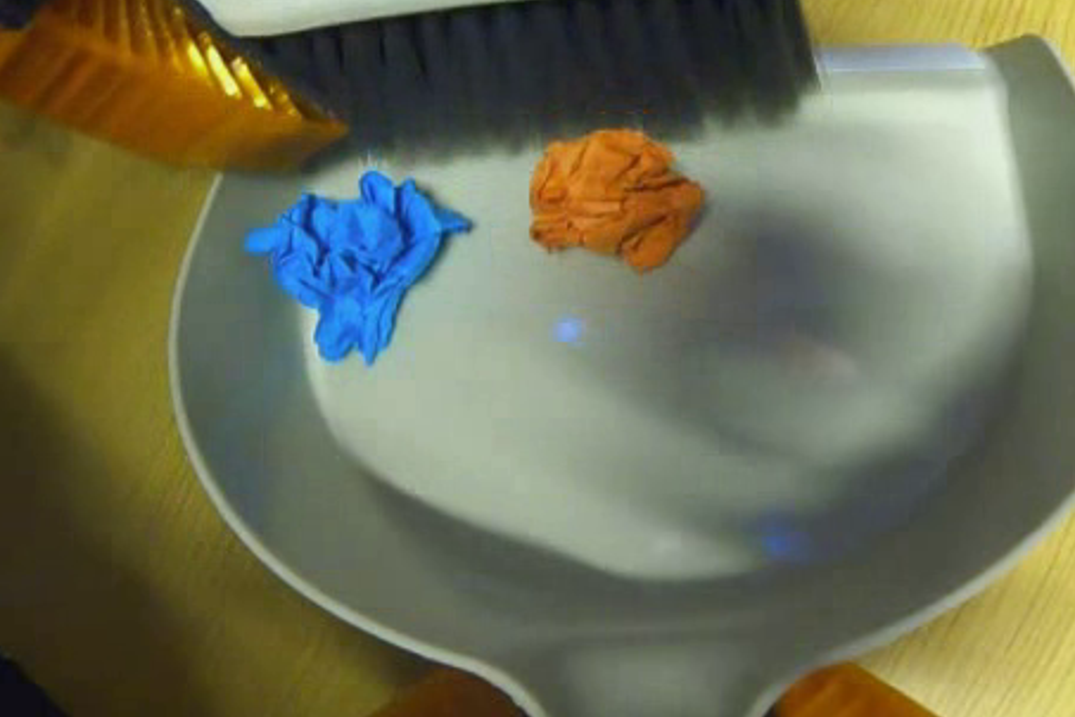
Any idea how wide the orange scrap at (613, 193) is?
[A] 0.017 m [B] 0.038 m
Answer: [B]
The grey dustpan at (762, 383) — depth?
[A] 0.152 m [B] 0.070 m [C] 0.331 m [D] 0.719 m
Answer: [A]
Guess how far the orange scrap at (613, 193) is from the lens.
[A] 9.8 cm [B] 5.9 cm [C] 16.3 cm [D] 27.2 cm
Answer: [C]
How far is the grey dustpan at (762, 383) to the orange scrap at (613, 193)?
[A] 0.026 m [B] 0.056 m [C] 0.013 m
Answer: [B]
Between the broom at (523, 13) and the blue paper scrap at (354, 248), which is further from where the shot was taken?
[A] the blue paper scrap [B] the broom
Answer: [A]
